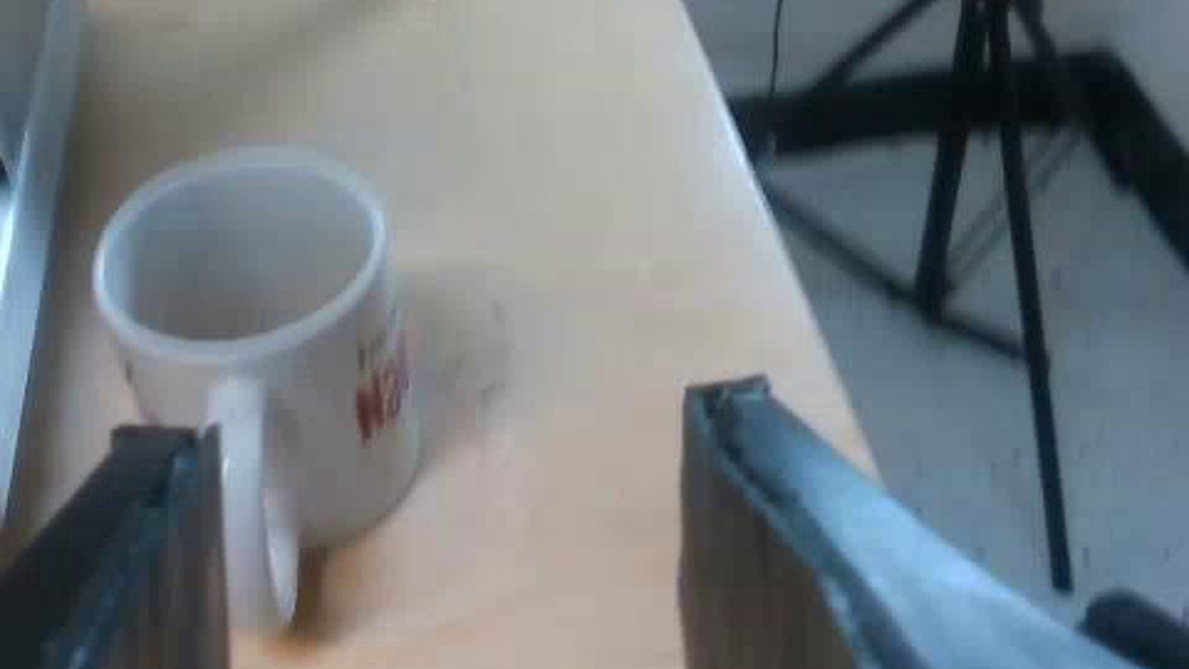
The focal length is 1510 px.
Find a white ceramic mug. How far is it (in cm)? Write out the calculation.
Pixel: (243, 293)
Opposite edges: (202, 162), (352, 534)
Size in pixels = √((352 − 202)² + (534 − 162)²) = 401 px
Physical size ≈ 12.0 cm
Distance from the camera = focal length × physical size ÷ size in pixels = 1510 × 12.0 ÷ 401 = 45.2 cm
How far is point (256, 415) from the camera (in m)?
0.393
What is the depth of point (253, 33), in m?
0.672
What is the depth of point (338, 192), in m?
0.444
